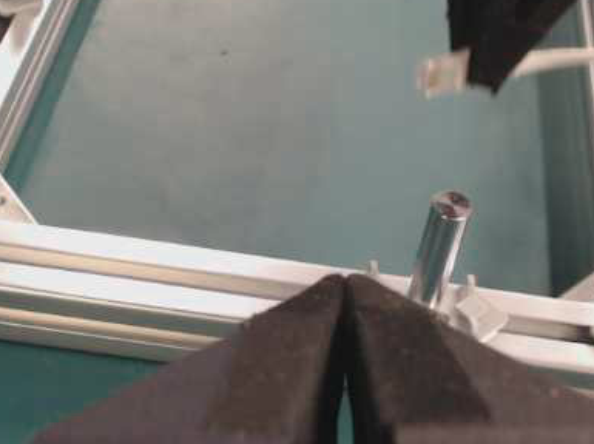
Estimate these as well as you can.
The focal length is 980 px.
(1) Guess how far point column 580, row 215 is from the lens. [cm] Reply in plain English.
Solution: Seen from the camera, point column 580, row 215 lies at a depth of 41.3 cm.
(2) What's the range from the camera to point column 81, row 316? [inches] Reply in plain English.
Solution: From the viewpoint of this photo, point column 81, row 316 is 13.2 in away.
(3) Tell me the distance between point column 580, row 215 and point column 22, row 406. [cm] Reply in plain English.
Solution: Measured in 3D, the distance from point column 580, row 215 to point column 22, row 406 is 23.8 cm.
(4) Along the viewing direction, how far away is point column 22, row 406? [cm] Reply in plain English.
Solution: The camera is separated from point column 22, row 406 by 32.5 cm.
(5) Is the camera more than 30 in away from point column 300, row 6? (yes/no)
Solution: no
